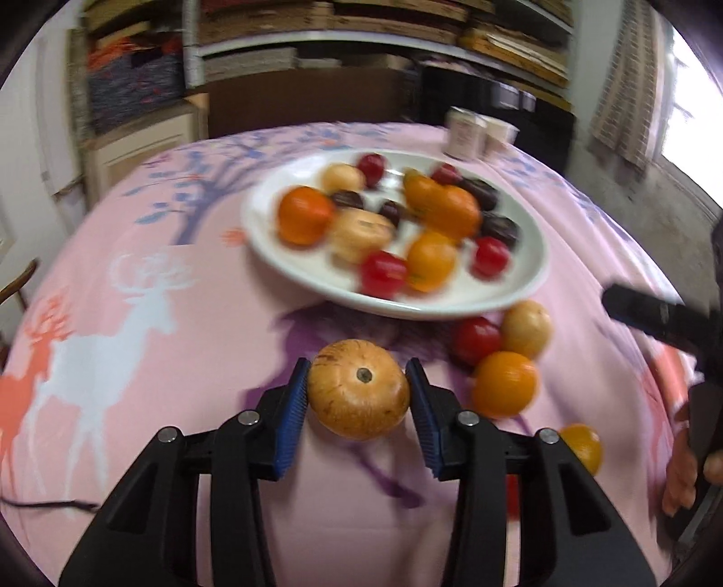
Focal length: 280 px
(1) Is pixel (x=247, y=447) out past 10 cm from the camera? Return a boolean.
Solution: False
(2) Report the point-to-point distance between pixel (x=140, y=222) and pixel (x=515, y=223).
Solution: From pixel (x=140, y=222) to pixel (x=515, y=223) it is 39.4 cm.
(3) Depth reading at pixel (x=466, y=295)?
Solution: Measured from the camera, pixel (x=466, y=295) is 18.0 cm away.
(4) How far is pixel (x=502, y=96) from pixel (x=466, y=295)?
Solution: A string stretched from pixel (x=502, y=96) to pixel (x=466, y=295) would measure 127.0 cm.
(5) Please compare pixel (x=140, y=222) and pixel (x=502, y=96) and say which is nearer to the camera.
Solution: Checking pixel (x=140, y=222) against pixel (x=502, y=96), the one with less depth is pixel (x=140, y=222).
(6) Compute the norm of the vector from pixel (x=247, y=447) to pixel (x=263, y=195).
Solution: The direct distance between pixel (x=247, y=447) and pixel (x=263, y=195) works out to 20.6 cm.
